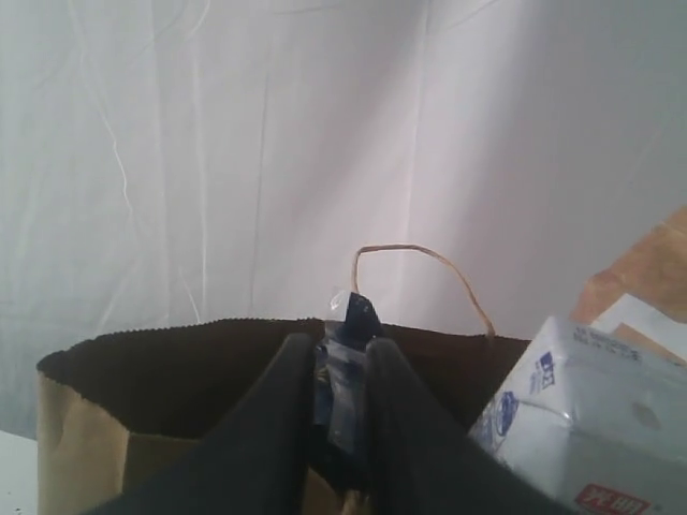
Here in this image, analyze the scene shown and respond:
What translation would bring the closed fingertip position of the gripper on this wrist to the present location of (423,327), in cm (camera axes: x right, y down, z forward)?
(7.7, 5.5, 37.8)

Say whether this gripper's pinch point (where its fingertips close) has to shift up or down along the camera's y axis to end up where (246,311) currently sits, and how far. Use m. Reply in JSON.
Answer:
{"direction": "down", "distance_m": 0.048}

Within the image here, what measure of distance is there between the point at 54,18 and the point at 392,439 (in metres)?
0.58

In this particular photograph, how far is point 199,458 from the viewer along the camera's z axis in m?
0.07

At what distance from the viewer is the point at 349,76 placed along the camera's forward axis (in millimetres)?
463

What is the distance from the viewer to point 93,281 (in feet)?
1.94

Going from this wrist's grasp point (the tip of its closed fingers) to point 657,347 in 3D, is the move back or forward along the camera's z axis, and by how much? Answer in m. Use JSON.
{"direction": "forward", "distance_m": 0.083}

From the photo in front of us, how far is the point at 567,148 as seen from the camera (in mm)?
431

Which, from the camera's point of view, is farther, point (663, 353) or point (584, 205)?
point (584, 205)

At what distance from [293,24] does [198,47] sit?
95 mm

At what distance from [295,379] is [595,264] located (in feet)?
1.38

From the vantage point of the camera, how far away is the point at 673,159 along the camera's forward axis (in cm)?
41.8

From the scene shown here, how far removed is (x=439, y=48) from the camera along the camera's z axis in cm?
43.9

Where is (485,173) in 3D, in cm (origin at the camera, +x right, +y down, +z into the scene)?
(12.1, -5.3, 44.9)

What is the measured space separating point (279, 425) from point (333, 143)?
416 millimetres

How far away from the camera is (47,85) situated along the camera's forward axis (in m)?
0.54

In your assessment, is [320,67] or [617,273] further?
[320,67]

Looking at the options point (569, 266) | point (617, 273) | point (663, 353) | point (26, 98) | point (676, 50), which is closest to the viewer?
point (663, 353)

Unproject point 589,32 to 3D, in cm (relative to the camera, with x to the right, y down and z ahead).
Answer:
(18.9, -15.5, 40.9)

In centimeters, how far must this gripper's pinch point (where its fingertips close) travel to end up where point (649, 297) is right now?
16.7

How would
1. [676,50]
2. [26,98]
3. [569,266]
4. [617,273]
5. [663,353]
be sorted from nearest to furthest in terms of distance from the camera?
[663,353], [617,273], [676,50], [569,266], [26,98]

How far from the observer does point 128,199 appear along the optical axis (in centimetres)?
55.3

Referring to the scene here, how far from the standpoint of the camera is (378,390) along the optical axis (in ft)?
0.31

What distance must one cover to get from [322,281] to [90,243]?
0.866 ft

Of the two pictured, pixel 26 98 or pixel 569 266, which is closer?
pixel 569 266

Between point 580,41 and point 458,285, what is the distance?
8.72 inches

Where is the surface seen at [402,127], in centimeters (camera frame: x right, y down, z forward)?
(5.2, -9.4, 46.1)
